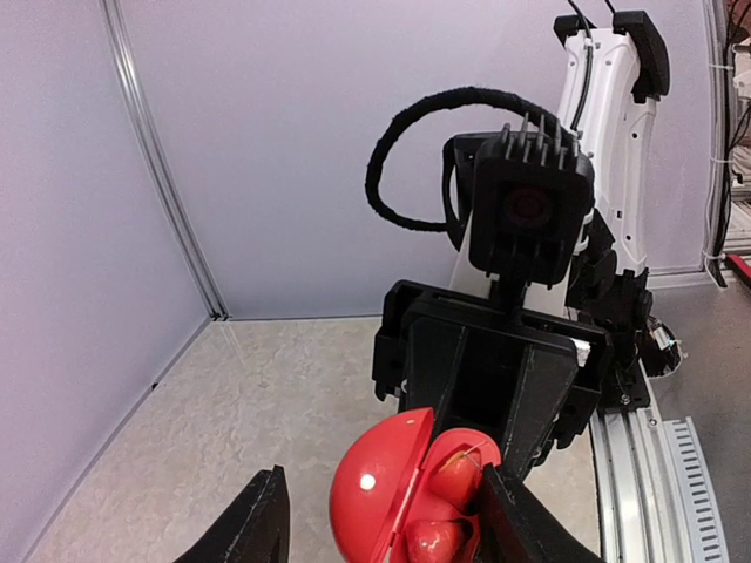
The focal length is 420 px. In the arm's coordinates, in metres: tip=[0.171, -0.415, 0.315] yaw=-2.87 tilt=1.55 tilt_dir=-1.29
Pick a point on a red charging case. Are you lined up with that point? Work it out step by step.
Red charging case: at (381, 493)
Where the gripper would land if lowered straight down: (381, 487)
Error right in the picture ~ 0.001 m
Error up in the picture ~ -0.007 m
Picture right, in the arm's axes = (cos(yaw), sin(yaw)) = (cos(-2.87), sin(-2.87)) = (-0.963, -0.268)
Picture up, in the arm's axes = (-sin(yaw), cos(yaw)) = (0.268, -0.963)
Move = error right * picture right + error up * picture up = 0.001 * (-0.963, -0.268) + (-0.007) * (0.268, -0.963) = (-0.003, 0.006) m
Goal = tip + move = (0.171, -0.415) + (-0.003, 0.006) = (0.168, -0.409) m
Distance to move = sqrt((-0.003)**2 + 0.006**2) = 0.007 m
Lined up (within 0.02 m)? 0.007 < 0.02, so yes
